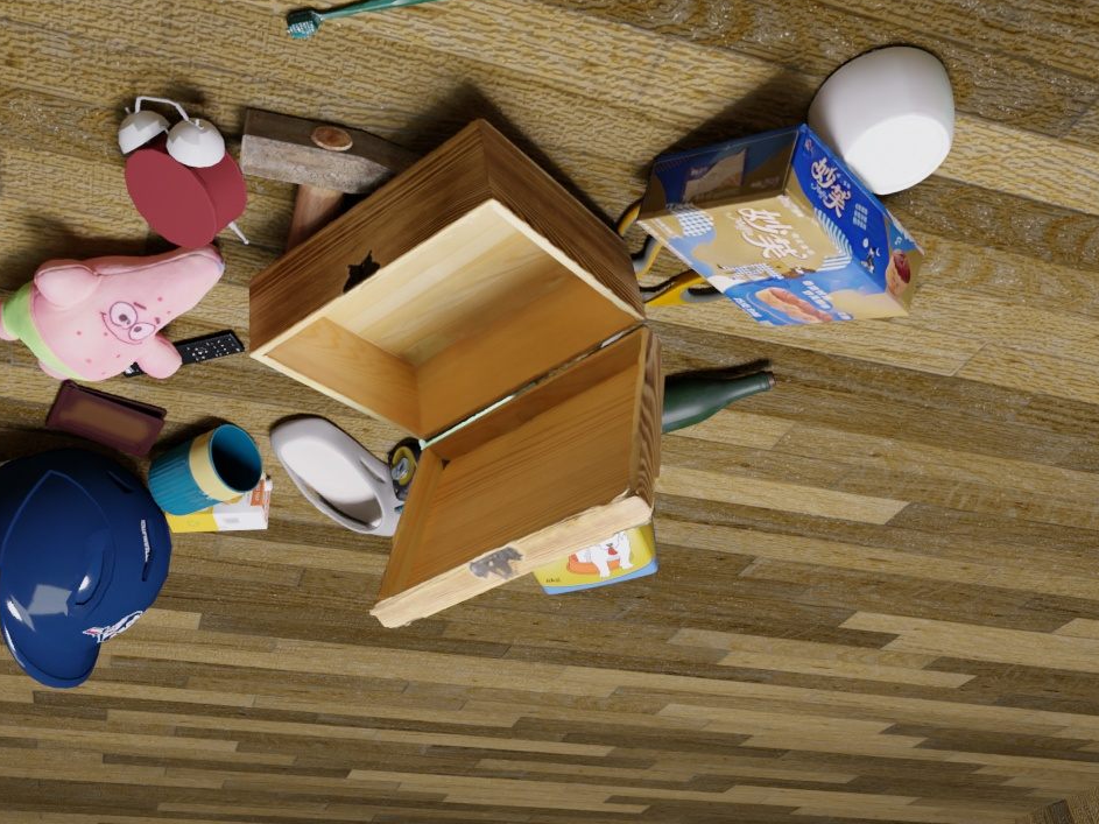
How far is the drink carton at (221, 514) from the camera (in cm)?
131.7
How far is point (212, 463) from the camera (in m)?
1.211
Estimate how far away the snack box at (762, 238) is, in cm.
92.8
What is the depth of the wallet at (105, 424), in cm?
120.8
